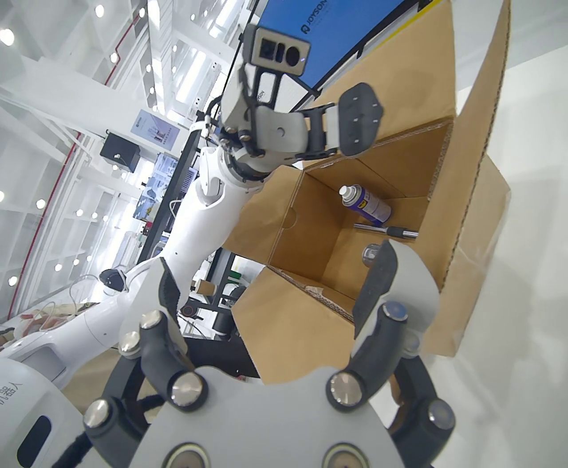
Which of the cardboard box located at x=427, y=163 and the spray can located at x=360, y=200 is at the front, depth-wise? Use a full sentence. Checking the cardboard box located at x=427, y=163 against the spray can located at x=360, y=200, the one with less depth is the cardboard box.
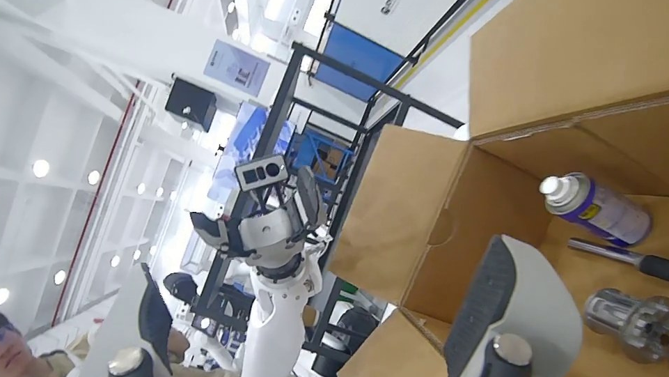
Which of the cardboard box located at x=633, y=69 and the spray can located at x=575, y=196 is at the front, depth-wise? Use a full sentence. Checking the cardboard box located at x=633, y=69 against the spray can located at x=575, y=196, the one with less depth is the cardboard box.
